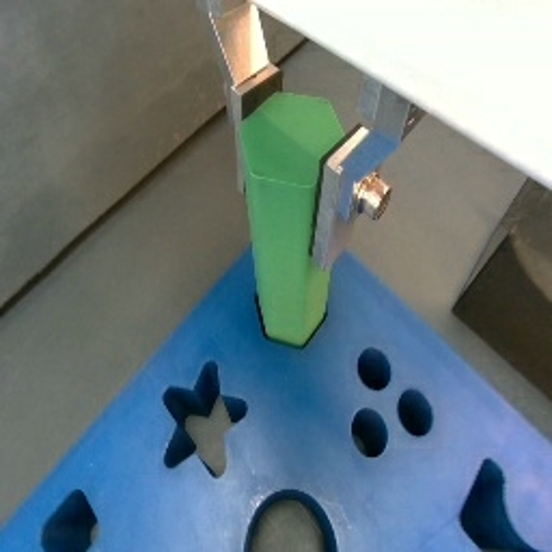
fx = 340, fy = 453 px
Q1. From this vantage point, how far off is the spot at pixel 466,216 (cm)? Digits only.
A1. 29

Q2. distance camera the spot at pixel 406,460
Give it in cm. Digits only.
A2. 17

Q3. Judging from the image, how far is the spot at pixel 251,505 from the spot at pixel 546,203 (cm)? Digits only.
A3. 27

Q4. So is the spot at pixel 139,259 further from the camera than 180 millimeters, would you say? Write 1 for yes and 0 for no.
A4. 1

